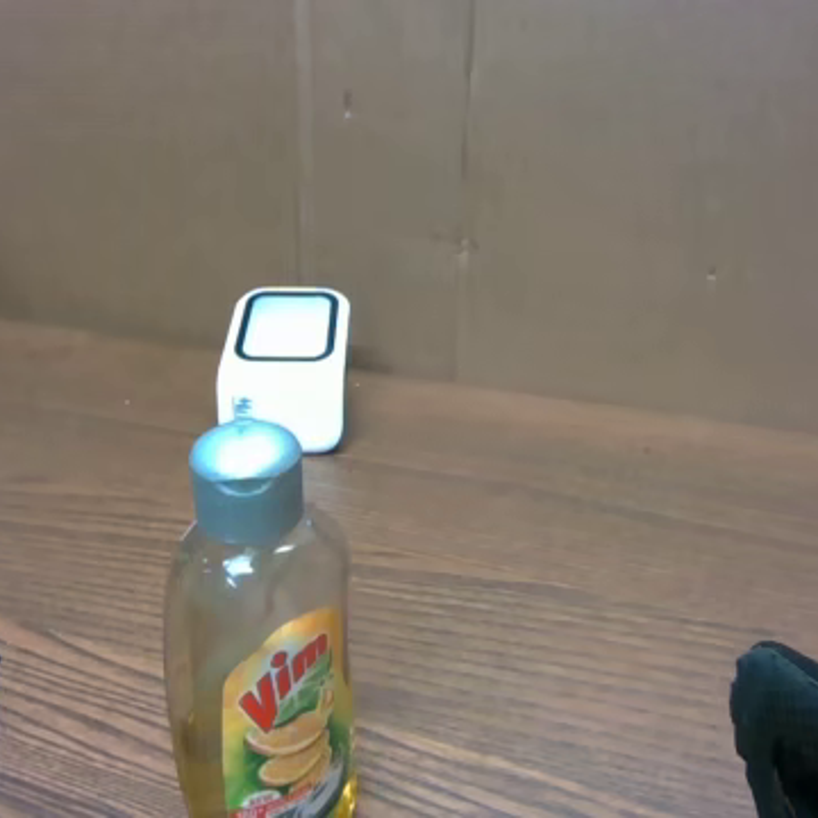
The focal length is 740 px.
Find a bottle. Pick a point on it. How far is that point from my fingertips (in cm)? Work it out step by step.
Where the fingertips would meet: pixel (380, 676), depth ≈ 9.5 cm
Bottle: pixel (260, 682), depth ≈ 21.9 cm
Forward = object depth − fingertip depth = 21.9 − 9.5 = 12.4 cm
Right of the fingertips ≈ -3.6 cm
Down from the fingertips ≈ 4.8 cm
Total distance = √(forward² + right² + down²) = √(12.4² + (-3.6)² + 4.8²) = 13.8 cm
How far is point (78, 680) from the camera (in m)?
0.34
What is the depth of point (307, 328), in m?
0.55
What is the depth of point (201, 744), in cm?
23.1
